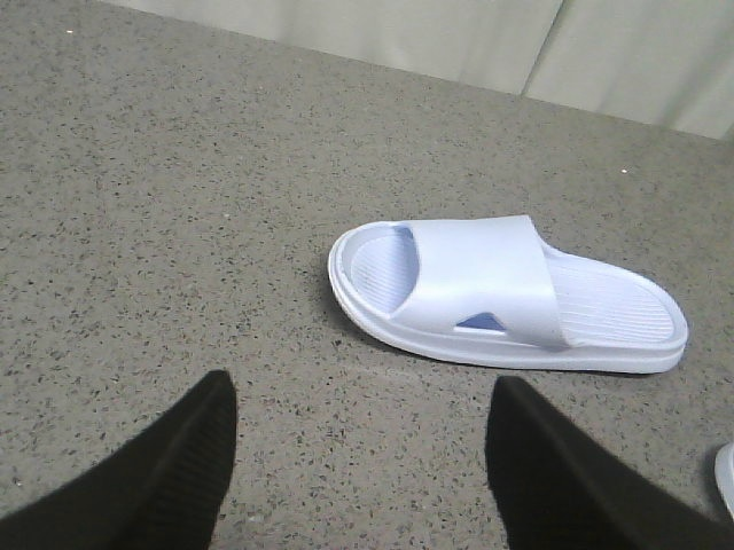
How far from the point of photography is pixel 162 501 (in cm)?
7.2

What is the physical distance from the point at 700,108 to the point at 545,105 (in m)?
0.185

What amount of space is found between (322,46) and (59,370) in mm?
401

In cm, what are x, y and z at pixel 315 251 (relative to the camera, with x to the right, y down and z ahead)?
(-3.4, -0.1, 36.6)

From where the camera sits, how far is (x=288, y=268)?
1.147 feet

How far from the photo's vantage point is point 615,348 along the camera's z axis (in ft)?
1.117

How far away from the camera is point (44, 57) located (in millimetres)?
427

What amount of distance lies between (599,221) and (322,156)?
23.9cm

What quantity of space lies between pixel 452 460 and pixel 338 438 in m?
0.060

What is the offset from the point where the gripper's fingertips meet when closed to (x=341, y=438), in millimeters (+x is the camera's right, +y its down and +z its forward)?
(-13, 60, 166)

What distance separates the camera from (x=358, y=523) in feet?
0.842

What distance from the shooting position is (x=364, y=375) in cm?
31.1

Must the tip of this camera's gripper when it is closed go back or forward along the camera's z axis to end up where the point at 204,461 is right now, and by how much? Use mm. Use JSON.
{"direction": "back", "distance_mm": 26}

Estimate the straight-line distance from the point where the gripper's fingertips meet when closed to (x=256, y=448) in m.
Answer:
0.170

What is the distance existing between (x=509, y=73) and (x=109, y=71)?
37.9cm

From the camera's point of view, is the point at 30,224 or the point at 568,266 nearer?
the point at 30,224

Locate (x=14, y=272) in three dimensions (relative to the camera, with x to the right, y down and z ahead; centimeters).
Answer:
(-18.4, 1.0, 29.7)

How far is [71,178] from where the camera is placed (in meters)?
0.353

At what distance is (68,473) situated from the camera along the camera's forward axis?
23.9 cm

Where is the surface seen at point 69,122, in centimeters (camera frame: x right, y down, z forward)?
(-20.2, -8.8, 38.7)

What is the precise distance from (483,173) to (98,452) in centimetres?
35.4

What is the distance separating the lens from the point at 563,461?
0.269 ft

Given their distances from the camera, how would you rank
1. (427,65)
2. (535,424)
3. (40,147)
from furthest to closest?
1. (427,65)
2. (40,147)
3. (535,424)

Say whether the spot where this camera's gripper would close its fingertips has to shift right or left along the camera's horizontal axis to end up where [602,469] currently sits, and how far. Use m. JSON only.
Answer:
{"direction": "right", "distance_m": 0.034}

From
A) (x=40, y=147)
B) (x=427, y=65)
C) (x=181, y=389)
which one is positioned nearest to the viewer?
(x=181, y=389)

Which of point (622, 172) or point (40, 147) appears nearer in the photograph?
point (40, 147)
